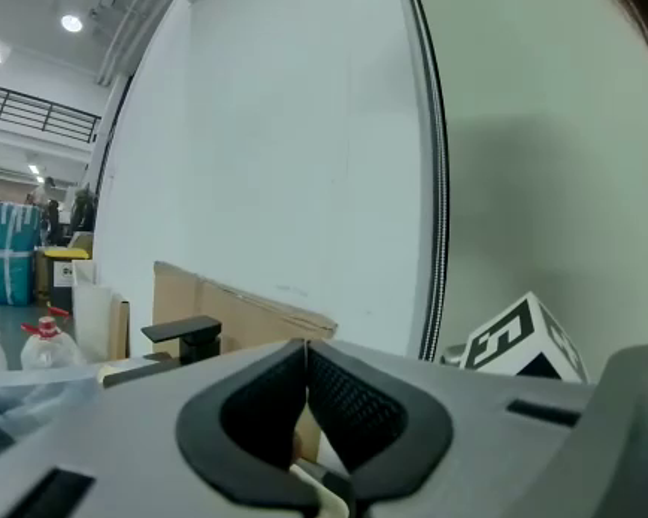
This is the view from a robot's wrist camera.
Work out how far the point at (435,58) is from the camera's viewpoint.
400mm
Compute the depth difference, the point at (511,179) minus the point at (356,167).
84mm
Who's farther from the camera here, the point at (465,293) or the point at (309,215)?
the point at (465,293)
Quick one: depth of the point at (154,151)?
704mm
